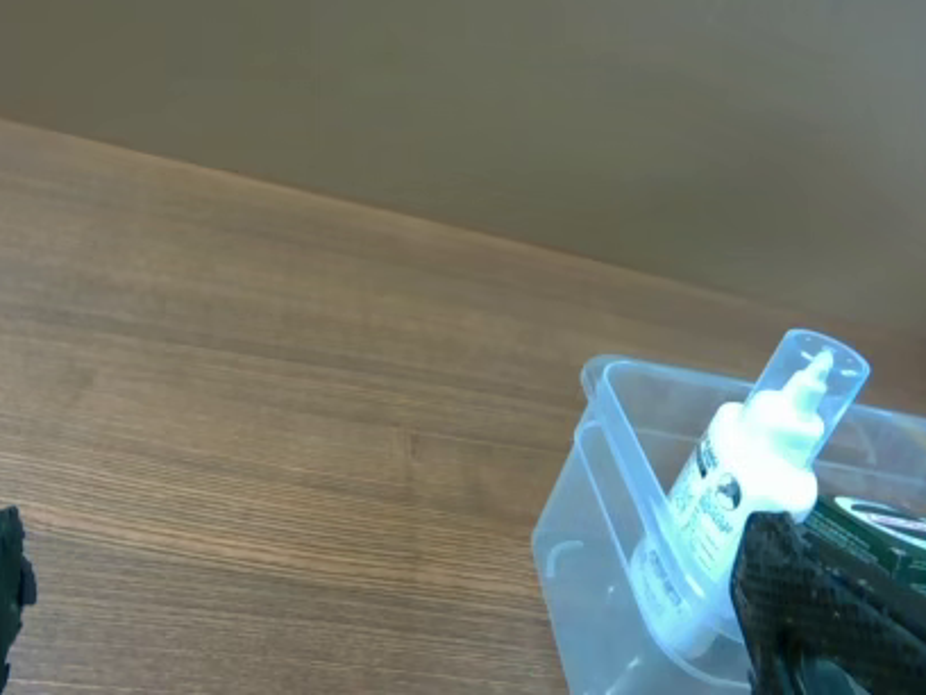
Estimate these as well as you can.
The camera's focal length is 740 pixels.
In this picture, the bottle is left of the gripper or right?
Right

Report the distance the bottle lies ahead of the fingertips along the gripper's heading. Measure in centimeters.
Approx. 14.2 centimetres

